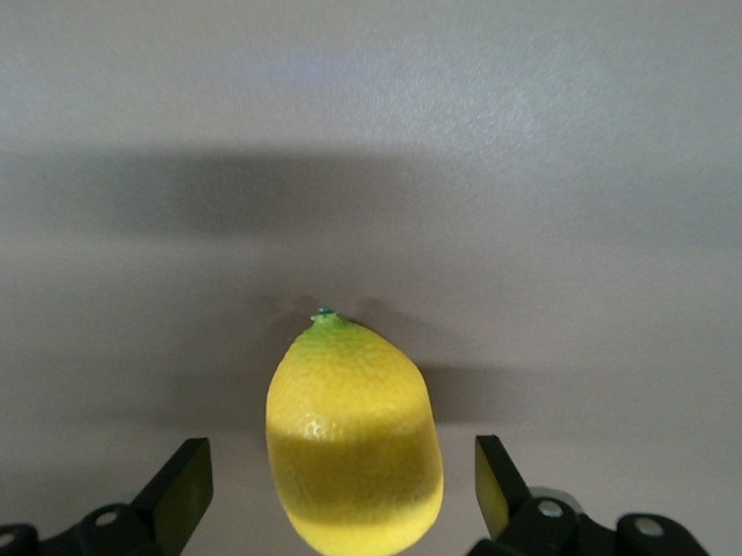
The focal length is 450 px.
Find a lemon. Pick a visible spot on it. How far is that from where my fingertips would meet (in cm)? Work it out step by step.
Where the fingertips would meet: pixel (344, 443), depth ≈ 16.4 cm
Lemon: pixel (354, 452), depth ≈ 13.6 cm
Ahead = object depth − fingertip depth = 13.6 − 16.4 = -2.8 cm
Right of the fingertips ≈ 0.5 cm
Down from the fingertips ≈ -0.7 cm
Total distance = √(ahead² + right² + down²) = √((-2.8)² + 0.5² + (-0.7)²) = 2.9 cm
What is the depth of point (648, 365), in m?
0.186
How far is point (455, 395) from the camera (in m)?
0.190
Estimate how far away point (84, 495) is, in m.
0.204
